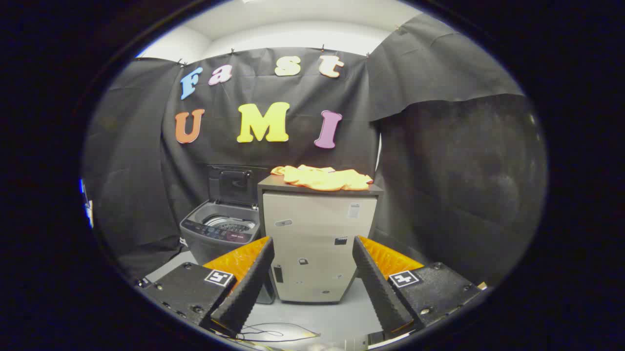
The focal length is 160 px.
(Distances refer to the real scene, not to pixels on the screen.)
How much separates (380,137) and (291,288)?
3.821ft

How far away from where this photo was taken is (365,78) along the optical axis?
94.5 centimetres

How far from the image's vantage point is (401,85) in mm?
580

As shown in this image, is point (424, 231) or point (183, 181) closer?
point (424, 231)

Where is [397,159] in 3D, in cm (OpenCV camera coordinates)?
(46.4, -11.9, 82.3)

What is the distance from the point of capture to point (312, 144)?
1.053 m

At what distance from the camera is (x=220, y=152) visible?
98.6 cm

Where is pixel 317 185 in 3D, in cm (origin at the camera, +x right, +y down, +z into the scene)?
(0.2, 2.9, 44.7)

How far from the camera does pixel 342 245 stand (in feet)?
1.610

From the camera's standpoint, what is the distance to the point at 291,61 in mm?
879

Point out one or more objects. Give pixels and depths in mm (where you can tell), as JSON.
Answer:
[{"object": "pale cabinet", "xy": [317, 243], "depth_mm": 482}, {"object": "small grey top-loading washing machine", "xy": [222, 233], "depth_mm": 473}, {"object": "orange garment", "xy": [323, 177], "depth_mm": 528}, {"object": "floor", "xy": [317, 317]}]

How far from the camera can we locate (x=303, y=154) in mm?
1065

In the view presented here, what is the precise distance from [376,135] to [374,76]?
20.03 inches

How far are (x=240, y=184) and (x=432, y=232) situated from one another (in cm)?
97.3

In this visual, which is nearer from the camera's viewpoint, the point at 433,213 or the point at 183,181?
the point at 433,213

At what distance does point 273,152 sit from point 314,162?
0.291 m

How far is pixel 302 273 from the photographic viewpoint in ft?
1.698
